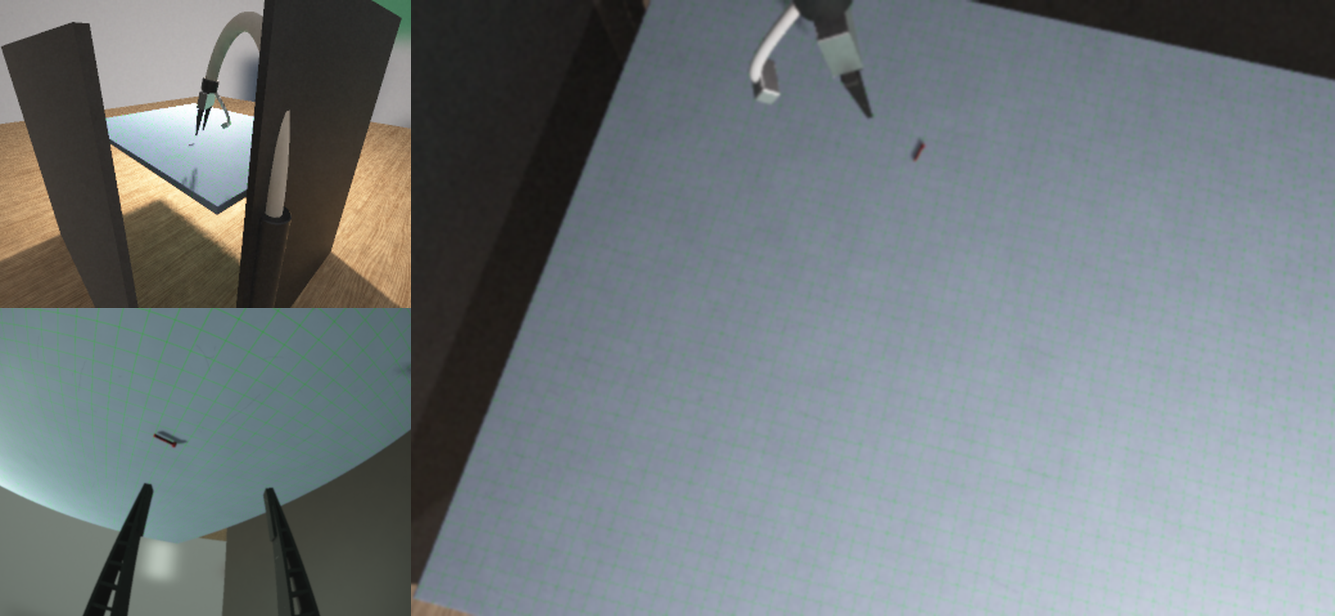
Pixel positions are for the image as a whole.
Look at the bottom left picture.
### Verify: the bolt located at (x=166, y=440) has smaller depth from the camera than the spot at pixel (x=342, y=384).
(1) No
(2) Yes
(1) No

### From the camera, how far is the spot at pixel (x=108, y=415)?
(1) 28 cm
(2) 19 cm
(2) 19 cm

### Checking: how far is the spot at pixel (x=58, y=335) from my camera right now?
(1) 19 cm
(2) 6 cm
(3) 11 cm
(3) 11 cm

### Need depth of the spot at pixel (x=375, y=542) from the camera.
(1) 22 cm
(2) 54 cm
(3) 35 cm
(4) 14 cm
(3) 35 cm

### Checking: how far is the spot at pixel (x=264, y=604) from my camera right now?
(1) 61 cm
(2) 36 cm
(1) 61 cm

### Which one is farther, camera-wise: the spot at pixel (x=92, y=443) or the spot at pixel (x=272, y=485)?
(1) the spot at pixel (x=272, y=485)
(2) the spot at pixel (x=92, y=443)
(1) the spot at pixel (x=272, y=485)

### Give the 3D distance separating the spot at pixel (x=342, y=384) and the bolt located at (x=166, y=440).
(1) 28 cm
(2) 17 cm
(2) 17 cm

